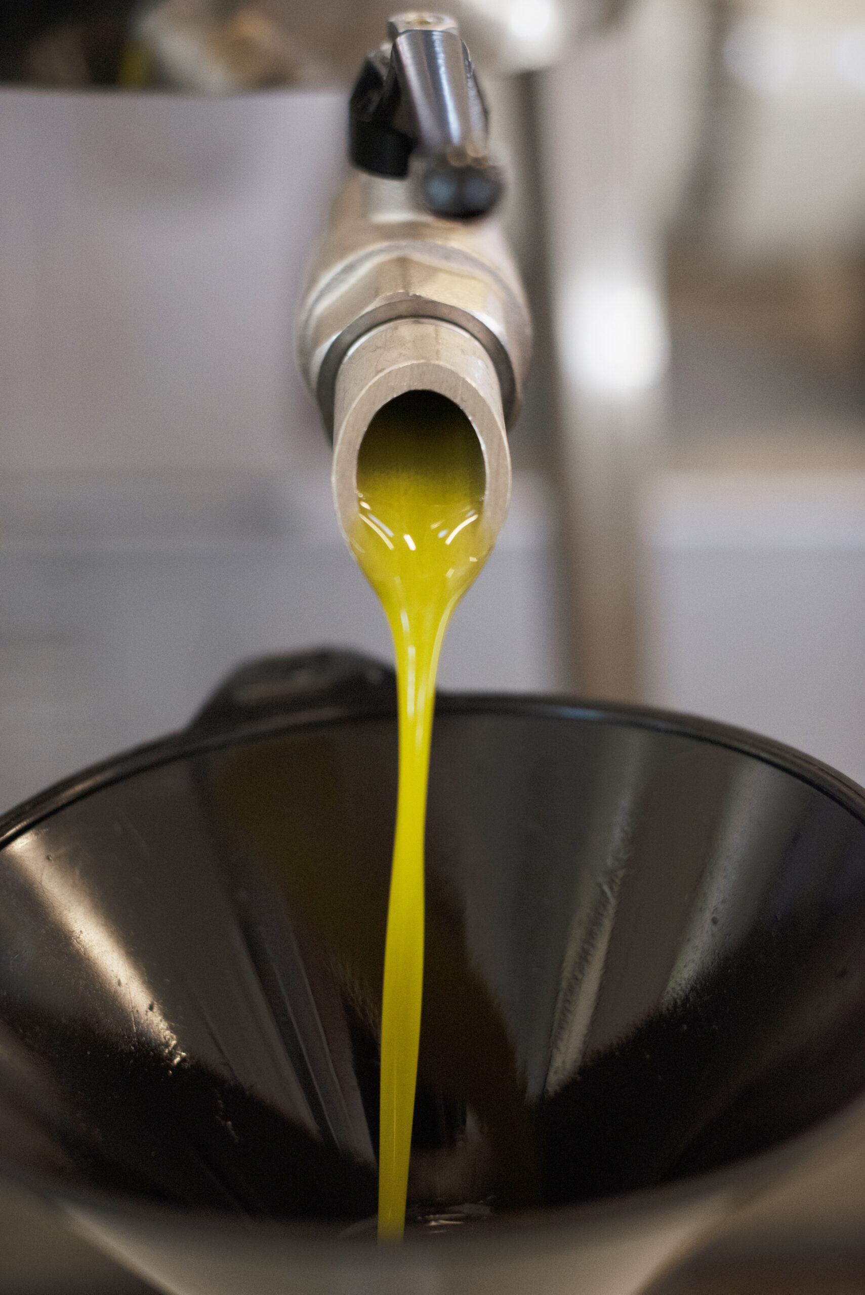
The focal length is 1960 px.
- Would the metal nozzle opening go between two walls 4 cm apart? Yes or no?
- yes
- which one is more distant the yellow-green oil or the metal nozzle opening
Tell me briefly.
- I'd go with the yellow-green oil.
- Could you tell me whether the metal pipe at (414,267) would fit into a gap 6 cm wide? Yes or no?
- yes
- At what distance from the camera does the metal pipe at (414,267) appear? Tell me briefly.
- It's about 32.2 cm away.
